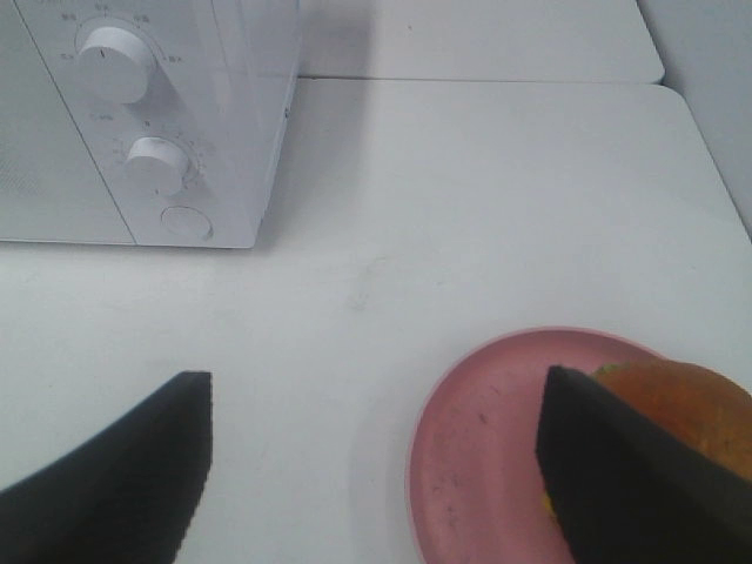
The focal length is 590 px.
<question>what move, relative to the hand itself, reaches the round pink plate located at (x=492, y=448)
A rough figure will do.</question>
<answer>Right: 77 millimetres, down: 168 millimetres, forward: 198 millimetres</answer>
<question>What distance is the burger located at (x=689, y=404) from the robot's fingertips? A rough figure will do.</question>
<answer>Approximately 223 millimetres</answer>
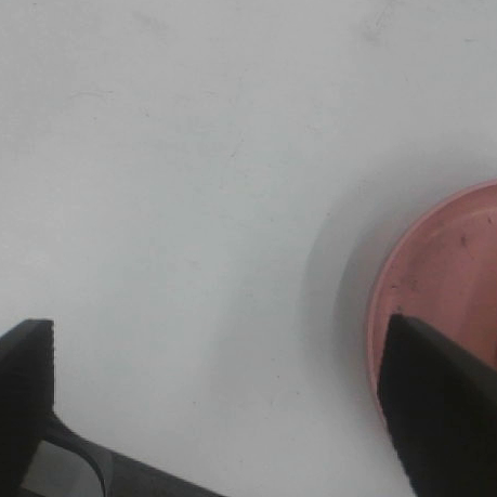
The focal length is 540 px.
<question>What distance is the pink plate located at (x=457, y=271) from the robot's fingertips? A rough figure will do.</question>
<answer>Approximately 258 millimetres</answer>
